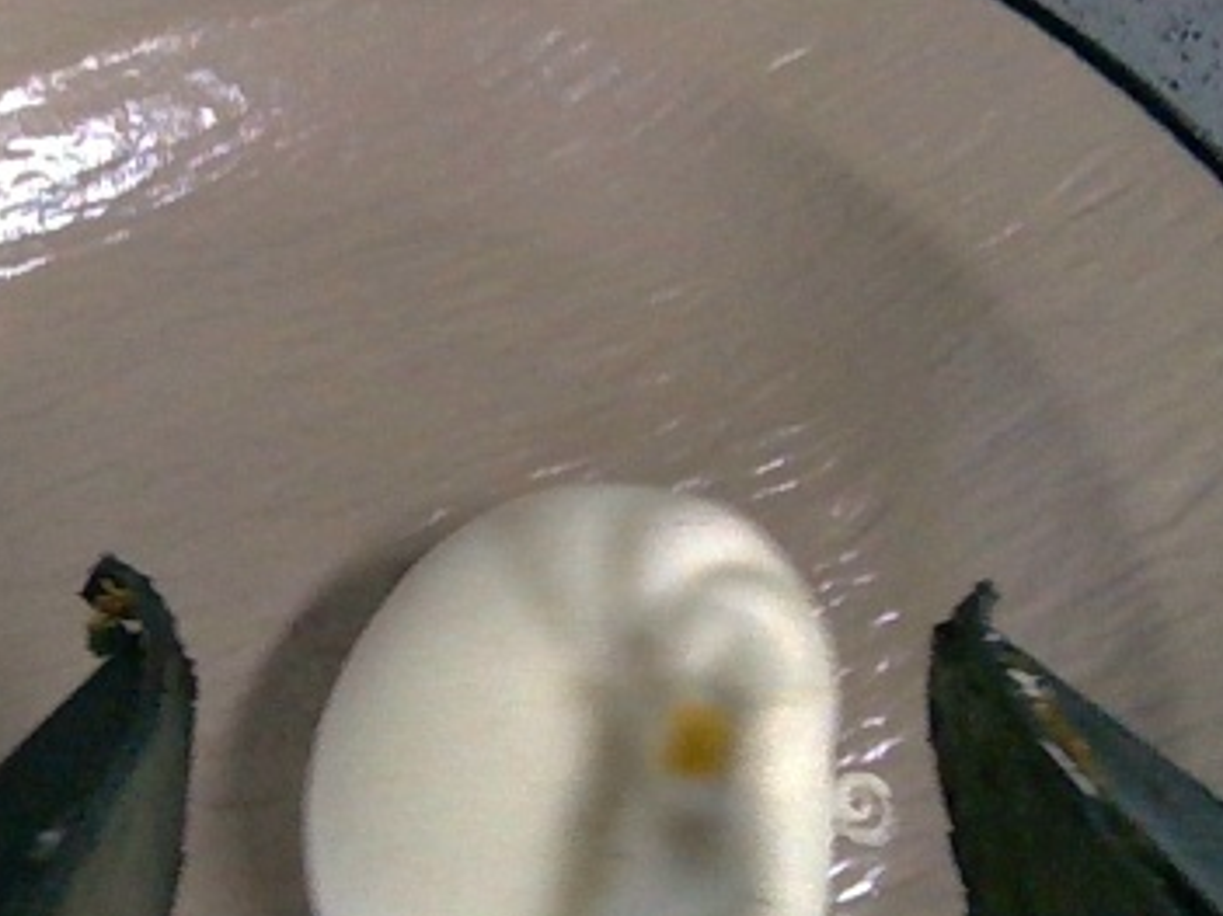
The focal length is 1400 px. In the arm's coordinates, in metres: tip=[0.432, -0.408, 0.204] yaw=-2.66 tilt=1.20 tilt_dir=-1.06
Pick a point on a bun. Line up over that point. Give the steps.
Bun: pixel (566, 806)
Going straight down, the gripper lands at: (532, 768)
Gap right in the picture ≈ 0.002 m
Gap up in the picture ≈ -0.002 m
Picture right, in the arm's axes = (cos(yaw), sin(yaw)) = (cos(-2.66), sin(-2.66)) = (-0.886, -0.463)
Picture up, in the arm's axes = (-sin(yaw), cos(yaw)) = (0.463, -0.886)
Move = gap right × picture right + gap up × picture up = 0.002 × (-0.886, -0.463) + (-0.002) × (0.463, -0.886) = (-0.003, 0.001) m
New position = tip + move = (0.432, -0.408) + (-0.003, 0.001) = (0.429, -0.407) m
Distance to move = √((-0.003)² + 0.001²) = 0.003 m
Lined up before moving (within 0.02 m)? 0.003 < 0.02, so yes
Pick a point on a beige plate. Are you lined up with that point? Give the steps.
Beige plate: pixel (350, 148)
Going straight down, the gripper lands at: (532, 768)
Gap right in the picture ≈ -0.020 m
Gap up in the picture ≈ 0.092 m
Picture right, in the arm's axes = (cos(yaw), sin(yaw)) = (cos(-2.66), sin(-2.66)) = (-0.886, -0.463)
Picture up, in the arm's axes = (-sin(yaw), cos(yaw)) = (0.463, -0.886)
Move = gap right × picture right + gap up × picture up = -0.020 × (-0.886, -0.463) + 0.092 × (0.463, -0.886) = (0.060, -0.072) m
New position = tip + move = (0.432, -0.408) + (0.060, -0.072) = (0.492, -0.480) m
Distance to move = √(0.060² + (-0.072)²) = 0.094 m
Lined up (within 0.02 m)? 0.094 ≥ 0.02, so no
